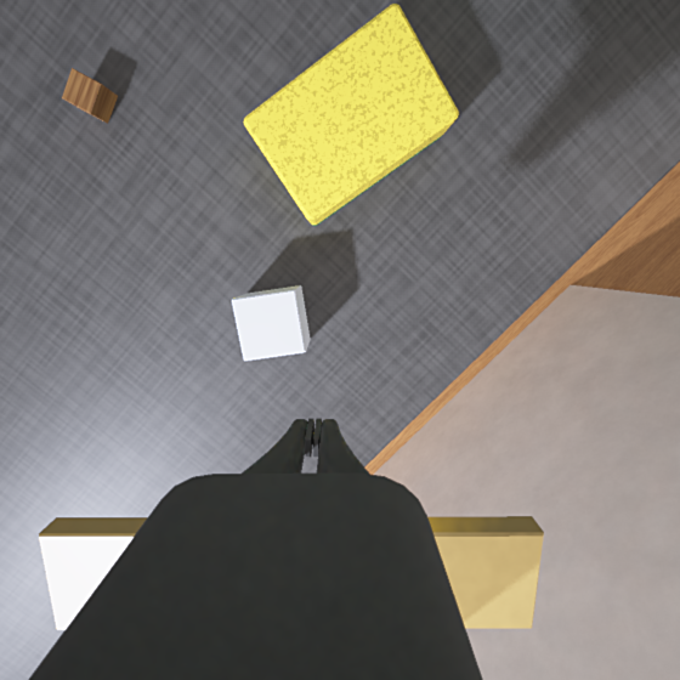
From where this photo was taken, how far away is the sponge seen at column 353, row 115?
A) 98 mm
B) 21 mm
C) 46 mm
D) 210 mm
-> D
what depth is the spot at column 599, row 635 at
A) 583 mm
B) 404 mm
-> B
how about the spot at column 168, row 170, is it farther than 400 mm from the camera
A) Yes
B) No
-> B
What distance is the block seen at column 272, row 323 from the camera at?
A) 233 mm
B) 479 mm
-> A
